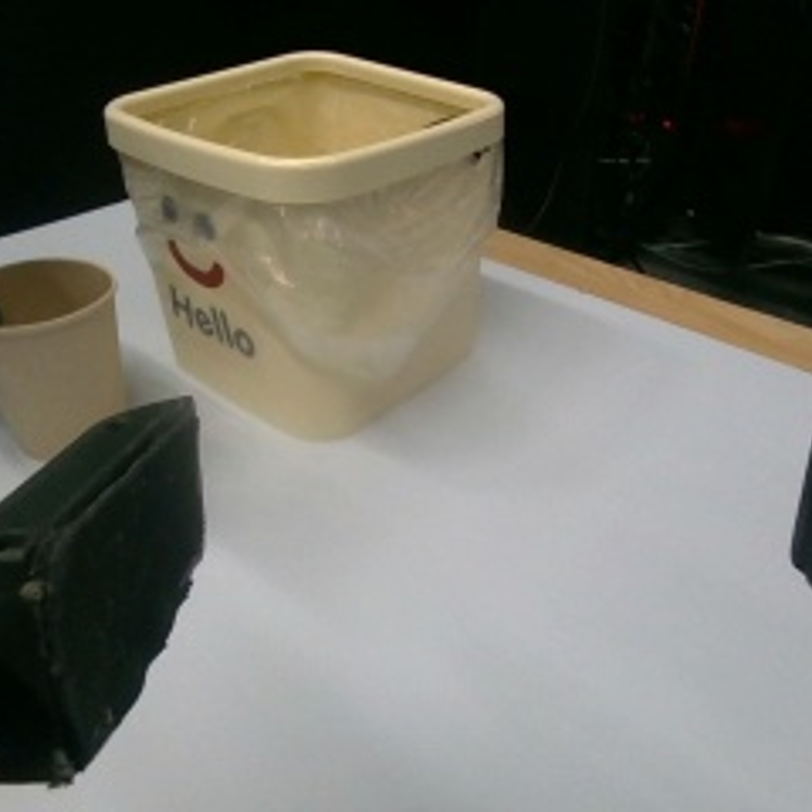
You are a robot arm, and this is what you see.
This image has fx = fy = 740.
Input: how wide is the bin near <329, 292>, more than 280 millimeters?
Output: no
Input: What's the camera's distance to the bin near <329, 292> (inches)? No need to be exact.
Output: Measured from the camera, the bin near <329, 292> is 13 inches away.
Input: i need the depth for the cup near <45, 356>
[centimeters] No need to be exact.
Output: The cup near <45, 356> sits 32 centimeters from the camera.
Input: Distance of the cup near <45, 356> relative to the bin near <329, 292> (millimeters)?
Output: The straight-line distance between the bin near <329, 292> and the cup near <45, 356> is 129 millimeters.
